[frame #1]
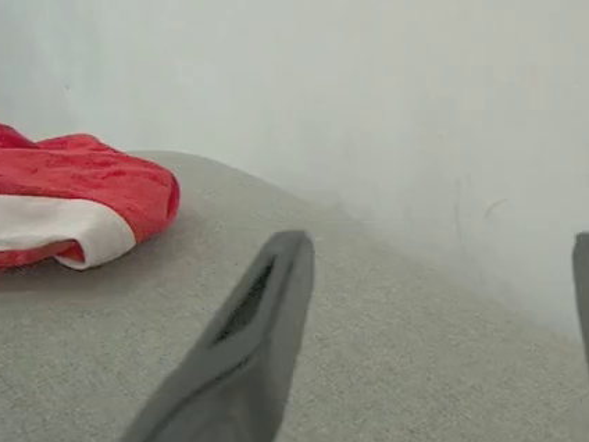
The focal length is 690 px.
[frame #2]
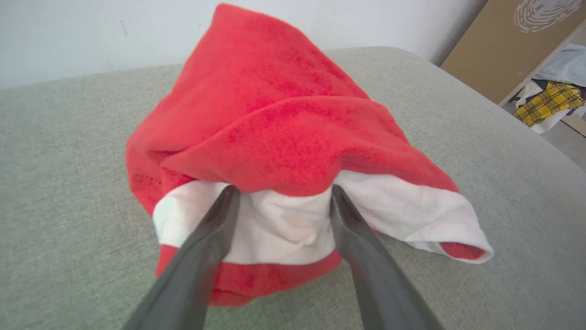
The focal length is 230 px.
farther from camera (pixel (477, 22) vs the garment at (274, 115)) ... pixel (477, 22)
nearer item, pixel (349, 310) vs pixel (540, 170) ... pixel (349, 310)
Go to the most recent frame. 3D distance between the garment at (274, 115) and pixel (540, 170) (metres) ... 0.37
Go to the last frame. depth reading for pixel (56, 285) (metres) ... 0.10
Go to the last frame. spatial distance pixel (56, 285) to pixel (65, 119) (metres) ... 0.13
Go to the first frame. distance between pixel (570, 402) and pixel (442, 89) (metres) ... 0.30
